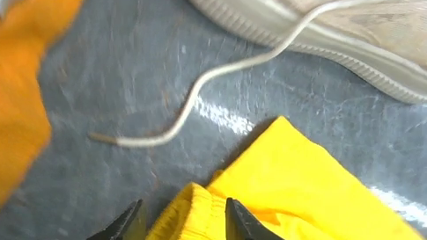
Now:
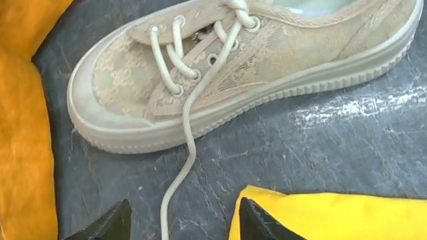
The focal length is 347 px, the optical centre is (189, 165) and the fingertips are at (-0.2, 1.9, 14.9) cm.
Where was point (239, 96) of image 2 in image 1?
[352, 37]
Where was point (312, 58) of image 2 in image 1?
[424, 54]
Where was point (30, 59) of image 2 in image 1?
out of view
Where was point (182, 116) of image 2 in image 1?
[304, 16]
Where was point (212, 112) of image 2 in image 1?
[323, 33]
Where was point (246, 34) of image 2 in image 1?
out of view
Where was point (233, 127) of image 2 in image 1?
[296, 60]
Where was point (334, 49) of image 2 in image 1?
out of view
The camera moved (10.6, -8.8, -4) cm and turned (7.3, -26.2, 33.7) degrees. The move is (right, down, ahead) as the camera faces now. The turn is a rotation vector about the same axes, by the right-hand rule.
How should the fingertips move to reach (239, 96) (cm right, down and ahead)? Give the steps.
Match in image 1: (352, 37)
Lens distortion: small
Without the rotation = (352, 37) rotated by (-7.3, 26.2, -33.7) degrees = (452, -86)
Disparity in x = 452 - 239 = 213 px
Pixels from centre = 452 - 189 = 263 px
Depth = (focal length · move right - pixels from centre · move ahead) / disparity = (347 · 10.6 - 263 · (-4)) / 213 = (3678.2 - (-1052)) / 213 = 4730.2 / 213 = 22.2 cm
Right of the camera = (x - centre x) · depth / focal length = (239 - 189) · 22.2 / 347 = 3.2 cm
Down from the camera = (y - centre y) · depth / focal length = (96 - 165) · 22.2 / 347 = -4.4 cm
Offset = (right, down, depth) - fingertips = (3.2, -4.4, 22.2) - (-0.2, 1.9, 14.9) = (3.4, -6.3, 7.3) cm
If I closed now, would that point be between the fingertips? no
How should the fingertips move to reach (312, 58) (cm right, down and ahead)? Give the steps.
Match in image 1: (424, 54)
Lens distortion: small
Without the rotation = (424, 54) rotated by (-7.3, 26.2, -33.7) degrees = (572, -155)
Disparity in x = 572 - 312 = 260 px
Pixels from centre = 572 - 189 = 383 px
Depth = (focal length · move right - pixels from centre · move ahead) / disparity = (347 · 10.6 - 383 · (-4)) / 260 = (3678.2 - (-1532)) / 260 = 5210.2 / 260 = 20.0 cm
Right of the camera = (x - centre x) · depth / focal length = (312 - 189) · 20.0 / 347 = 7.1 cm
Down from the camera = (y - centre y) · depth / focal length = (58 - 165) · 20.0 / 347 = -6.2 cm
Offset = (right, down, depth) - fingertips = (7.1, -6.2, 20.0) - (-0.2, 1.9, 14.9) = (7.3, -8.1, 5.1) cm
If I closed now, would that point be between the fingertips? no
